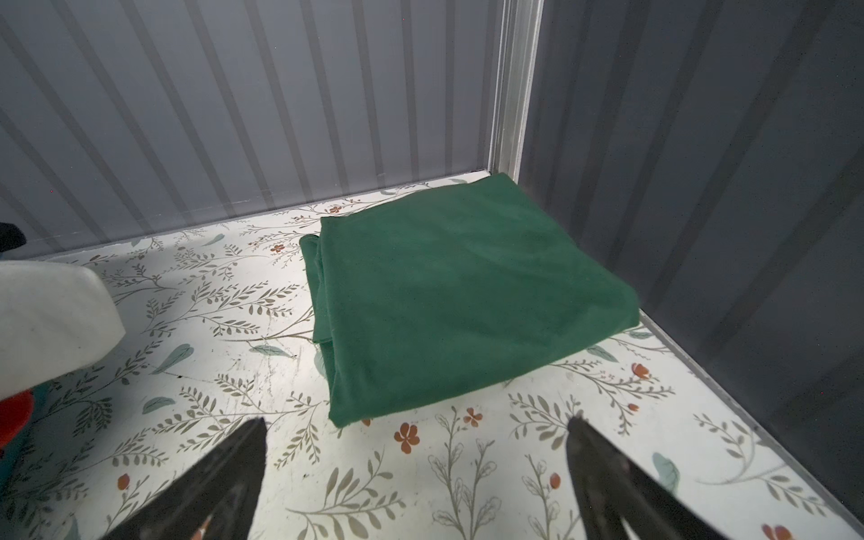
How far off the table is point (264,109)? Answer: Its height is 4.3 inches.
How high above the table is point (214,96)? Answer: Its height is 5.2 inches.
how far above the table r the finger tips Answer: I'd estimate 4.4 inches.
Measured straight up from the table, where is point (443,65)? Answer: Its height is 5.1 inches.
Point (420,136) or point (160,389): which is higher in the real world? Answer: It's point (420,136).
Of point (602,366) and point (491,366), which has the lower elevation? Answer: It's point (602,366).
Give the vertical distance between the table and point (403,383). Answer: It's 1.5 inches up.
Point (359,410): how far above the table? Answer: Its height is 1.4 inches.
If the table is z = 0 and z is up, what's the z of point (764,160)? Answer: Its height is 4.5 inches.
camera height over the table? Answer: It's 8.3 inches up.
